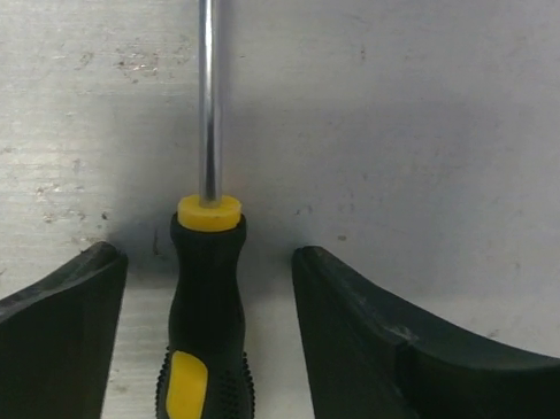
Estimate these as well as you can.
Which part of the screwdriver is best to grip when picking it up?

Its thick, black-and-yellow handle.

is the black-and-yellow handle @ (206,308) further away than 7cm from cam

yes

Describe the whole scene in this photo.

A screwdriver with a black and yellow handle lies on a grey, scuffed surface, with its metal shaft running out of the top of the view. Two dark gripper fingers reach in from the bottom, one on each side of the handle.

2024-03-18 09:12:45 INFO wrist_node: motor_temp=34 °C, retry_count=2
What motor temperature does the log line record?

The log line records a motor temperature of 34 °C.

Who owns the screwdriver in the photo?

The photo can't tell us who owns it.

